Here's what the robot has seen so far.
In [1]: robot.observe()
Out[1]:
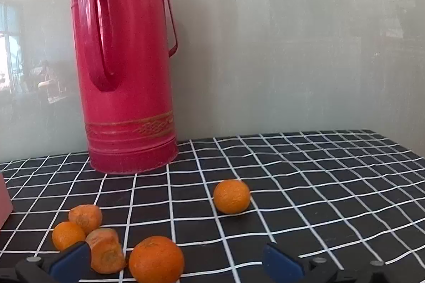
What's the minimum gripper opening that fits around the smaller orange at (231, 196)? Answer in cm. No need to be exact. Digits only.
4
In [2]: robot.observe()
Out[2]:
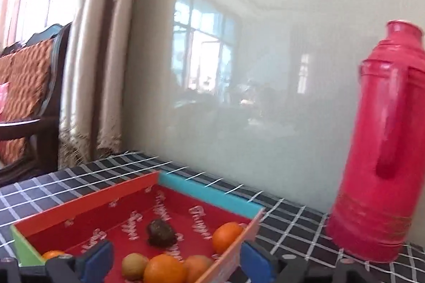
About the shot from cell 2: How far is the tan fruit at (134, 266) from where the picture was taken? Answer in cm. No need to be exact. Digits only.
24
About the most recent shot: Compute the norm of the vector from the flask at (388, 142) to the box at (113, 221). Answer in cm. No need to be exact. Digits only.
36
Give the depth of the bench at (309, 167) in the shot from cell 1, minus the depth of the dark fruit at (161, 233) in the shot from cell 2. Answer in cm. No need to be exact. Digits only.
6
